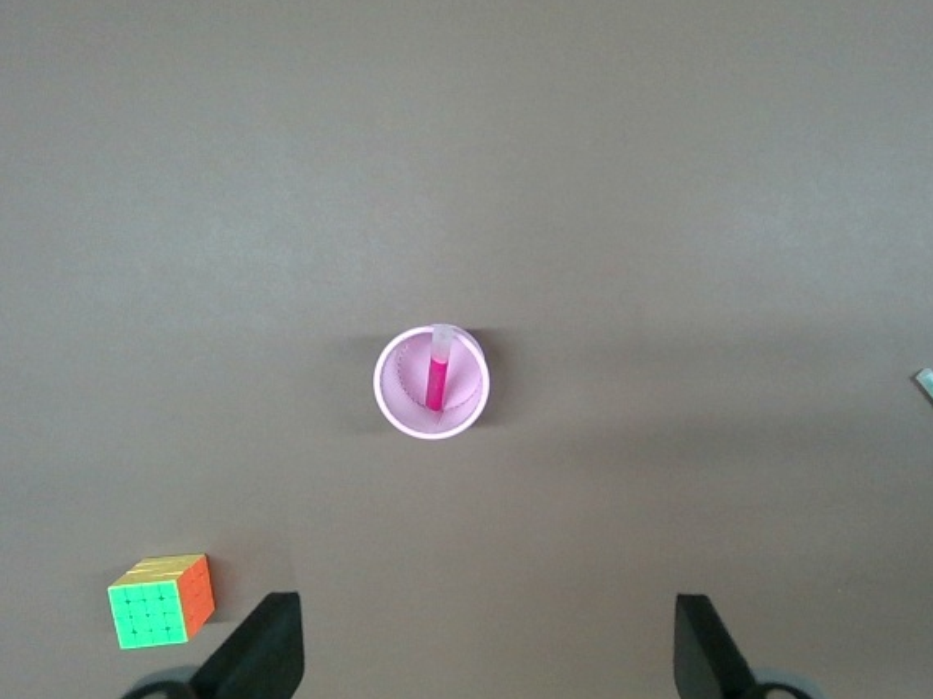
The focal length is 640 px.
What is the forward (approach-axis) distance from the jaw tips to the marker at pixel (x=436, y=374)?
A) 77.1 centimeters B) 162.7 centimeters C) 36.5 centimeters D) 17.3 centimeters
C
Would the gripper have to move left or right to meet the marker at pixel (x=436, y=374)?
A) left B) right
A
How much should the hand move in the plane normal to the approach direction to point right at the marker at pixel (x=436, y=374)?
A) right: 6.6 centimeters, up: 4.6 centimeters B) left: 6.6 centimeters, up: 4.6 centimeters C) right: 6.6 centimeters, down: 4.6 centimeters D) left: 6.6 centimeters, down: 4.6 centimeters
B
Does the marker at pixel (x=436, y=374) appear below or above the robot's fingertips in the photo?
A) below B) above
B
